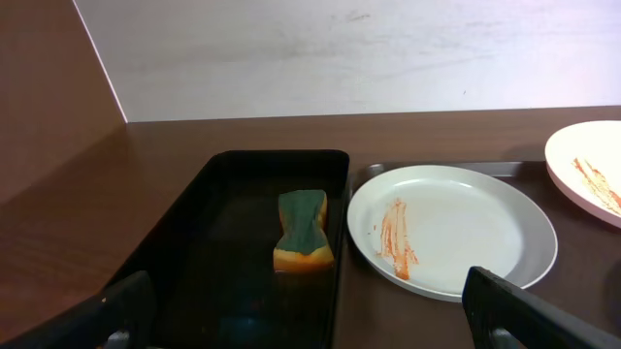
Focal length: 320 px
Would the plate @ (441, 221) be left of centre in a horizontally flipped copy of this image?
Yes.
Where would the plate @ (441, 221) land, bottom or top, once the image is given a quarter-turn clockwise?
Bottom.
